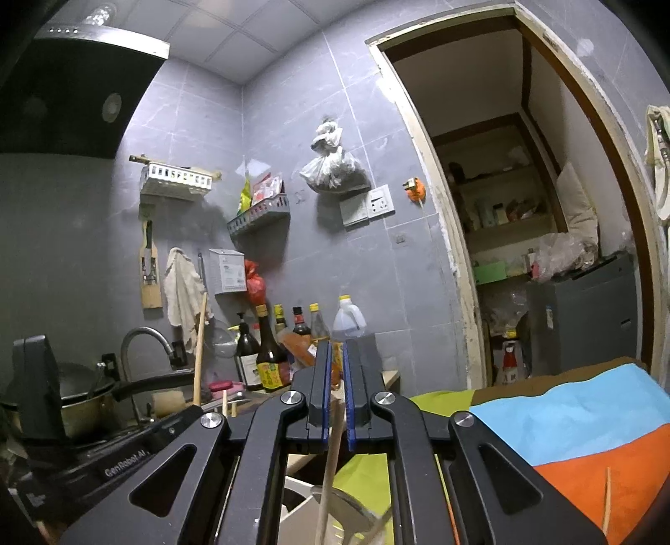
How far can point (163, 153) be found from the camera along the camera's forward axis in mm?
747

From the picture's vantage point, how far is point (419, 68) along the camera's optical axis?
3.854 feet

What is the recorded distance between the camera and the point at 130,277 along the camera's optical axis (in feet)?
1.996

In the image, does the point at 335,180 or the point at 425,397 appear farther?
the point at 335,180

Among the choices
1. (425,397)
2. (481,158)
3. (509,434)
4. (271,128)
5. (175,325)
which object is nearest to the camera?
(509,434)

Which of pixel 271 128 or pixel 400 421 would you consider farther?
pixel 271 128

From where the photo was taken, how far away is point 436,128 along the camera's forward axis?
1.712 meters

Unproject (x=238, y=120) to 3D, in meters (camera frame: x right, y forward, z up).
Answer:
(-0.495, 1.100, 0.833)

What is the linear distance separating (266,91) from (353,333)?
1.230 m

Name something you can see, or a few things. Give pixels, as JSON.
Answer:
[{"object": "thin wooden stick", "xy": [331, 457]}]

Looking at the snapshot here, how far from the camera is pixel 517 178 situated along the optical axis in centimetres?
147.6

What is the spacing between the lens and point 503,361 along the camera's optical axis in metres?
1.325

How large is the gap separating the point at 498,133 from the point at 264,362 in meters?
2.229

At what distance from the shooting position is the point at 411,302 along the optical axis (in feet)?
2.309

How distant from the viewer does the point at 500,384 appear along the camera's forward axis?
1.308m

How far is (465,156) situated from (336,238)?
161.0cm

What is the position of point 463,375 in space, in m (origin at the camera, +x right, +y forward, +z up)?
(0.370, 0.622, -0.270)

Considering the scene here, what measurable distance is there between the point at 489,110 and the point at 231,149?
1.915 m
